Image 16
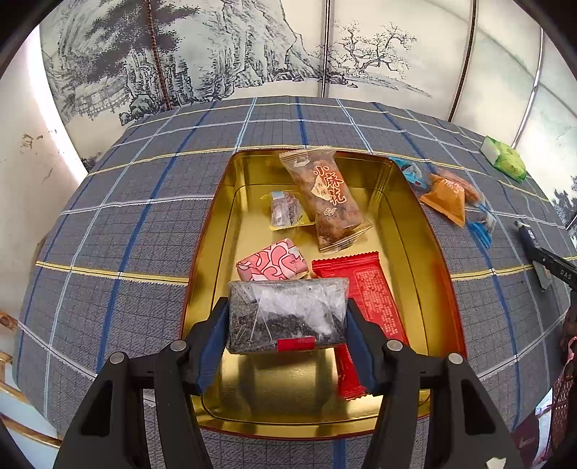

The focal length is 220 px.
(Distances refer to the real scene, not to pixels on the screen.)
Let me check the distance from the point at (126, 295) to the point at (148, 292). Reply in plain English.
0.027 m or so.
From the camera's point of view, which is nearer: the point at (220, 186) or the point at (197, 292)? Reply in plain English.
the point at (197, 292)
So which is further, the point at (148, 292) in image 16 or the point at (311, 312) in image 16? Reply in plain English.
The point at (148, 292) in image 16 is the more distant one.
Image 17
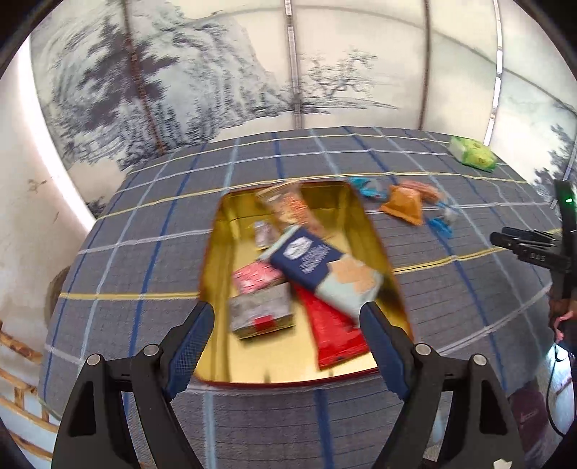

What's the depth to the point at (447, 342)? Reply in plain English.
Estimated at 0.172 m.
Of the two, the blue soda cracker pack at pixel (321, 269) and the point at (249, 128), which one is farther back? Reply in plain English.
The point at (249, 128) is deeper.
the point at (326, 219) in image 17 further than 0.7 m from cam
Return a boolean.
false
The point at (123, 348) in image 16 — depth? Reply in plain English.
Estimated at 0.139 m.
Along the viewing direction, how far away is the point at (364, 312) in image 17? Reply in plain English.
The point at (364, 312) in image 17 sits about 0.101 m away.
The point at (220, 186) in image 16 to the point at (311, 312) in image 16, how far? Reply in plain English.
0.130 m
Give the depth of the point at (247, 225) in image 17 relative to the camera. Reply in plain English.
I'd estimate 0.310 m.
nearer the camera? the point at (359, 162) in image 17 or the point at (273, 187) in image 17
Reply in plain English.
The point at (273, 187) in image 17.
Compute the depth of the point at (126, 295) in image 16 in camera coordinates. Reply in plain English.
Close to 0.168 m.
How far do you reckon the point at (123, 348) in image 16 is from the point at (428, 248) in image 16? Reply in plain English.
They're about 0.271 m apart.
